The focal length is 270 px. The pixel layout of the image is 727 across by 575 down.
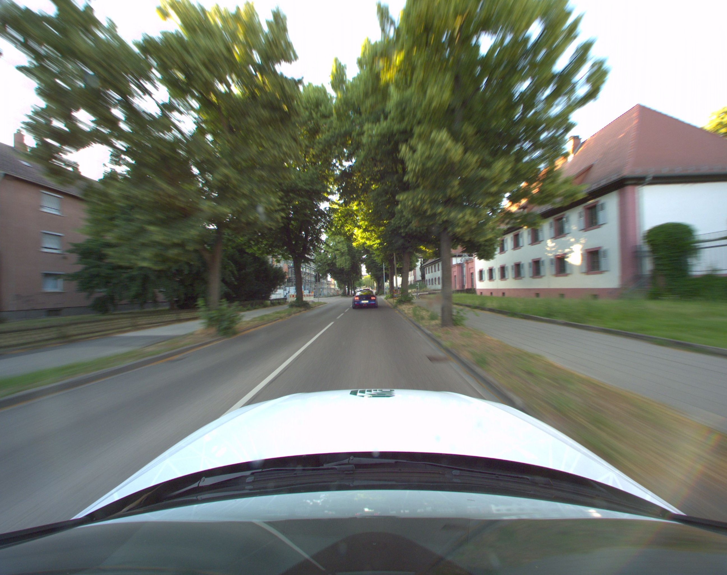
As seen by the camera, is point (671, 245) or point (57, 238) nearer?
point (671, 245)

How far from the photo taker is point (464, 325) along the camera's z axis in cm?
960

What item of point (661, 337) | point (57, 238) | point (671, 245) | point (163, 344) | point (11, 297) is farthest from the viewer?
point (57, 238)

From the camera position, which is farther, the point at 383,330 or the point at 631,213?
the point at 631,213

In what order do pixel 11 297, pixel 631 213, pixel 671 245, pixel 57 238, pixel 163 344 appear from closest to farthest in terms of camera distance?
pixel 163 344 < pixel 671 245 < pixel 631 213 < pixel 11 297 < pixel 57 238

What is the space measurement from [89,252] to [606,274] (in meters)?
32.7

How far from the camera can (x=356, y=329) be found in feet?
34.8

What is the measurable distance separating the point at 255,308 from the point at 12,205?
51.2 feet

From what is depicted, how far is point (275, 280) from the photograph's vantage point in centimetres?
2925

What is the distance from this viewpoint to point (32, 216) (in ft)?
59.4

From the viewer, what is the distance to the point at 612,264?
55.1 ft

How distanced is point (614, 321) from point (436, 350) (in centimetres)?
613

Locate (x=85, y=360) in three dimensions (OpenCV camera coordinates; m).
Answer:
(-6.77, 1.77, 6.51)

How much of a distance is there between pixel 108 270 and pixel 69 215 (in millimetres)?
7788

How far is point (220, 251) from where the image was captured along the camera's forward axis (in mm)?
10245

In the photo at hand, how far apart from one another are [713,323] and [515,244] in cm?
2281

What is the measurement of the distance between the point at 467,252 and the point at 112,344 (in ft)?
63.5

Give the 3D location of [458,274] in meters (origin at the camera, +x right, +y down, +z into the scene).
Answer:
(15.44, -1.99, 46.67)

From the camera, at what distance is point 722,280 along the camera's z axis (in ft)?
37.3

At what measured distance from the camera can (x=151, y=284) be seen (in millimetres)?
17705

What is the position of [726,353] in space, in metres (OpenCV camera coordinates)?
(6.01, 1.12, 4.56)

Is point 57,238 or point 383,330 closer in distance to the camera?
point 383,330

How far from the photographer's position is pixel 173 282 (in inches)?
736
